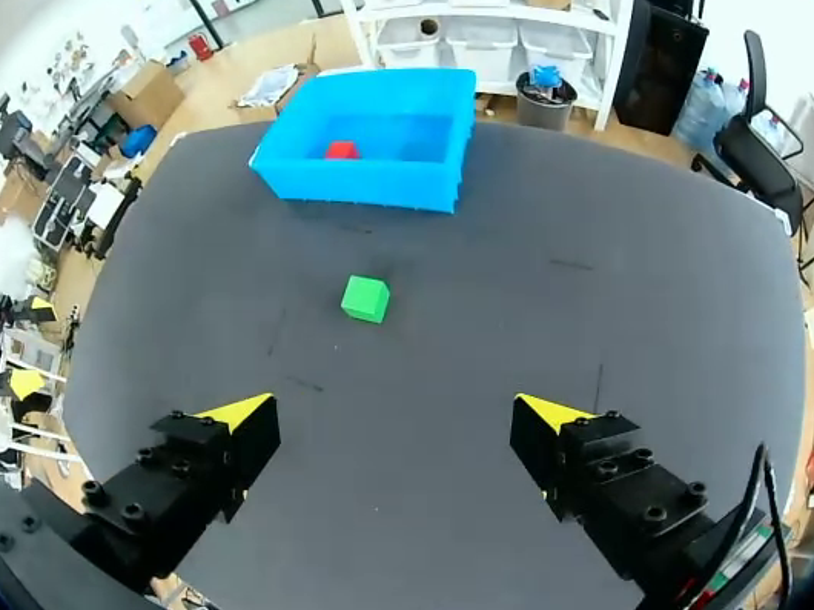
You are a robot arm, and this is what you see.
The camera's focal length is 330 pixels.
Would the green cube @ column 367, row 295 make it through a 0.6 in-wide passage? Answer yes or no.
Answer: no
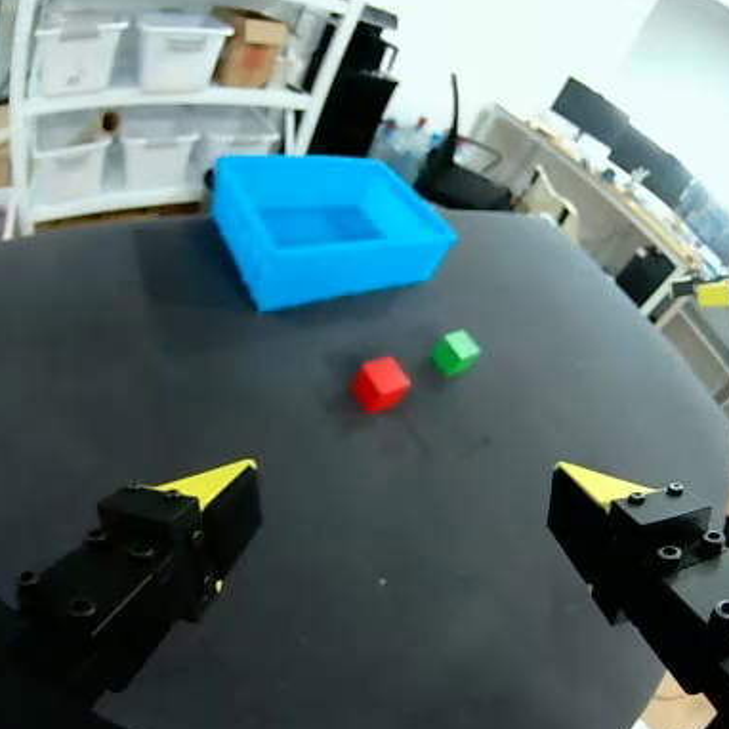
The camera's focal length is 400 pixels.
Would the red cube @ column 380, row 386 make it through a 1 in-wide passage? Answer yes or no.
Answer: no
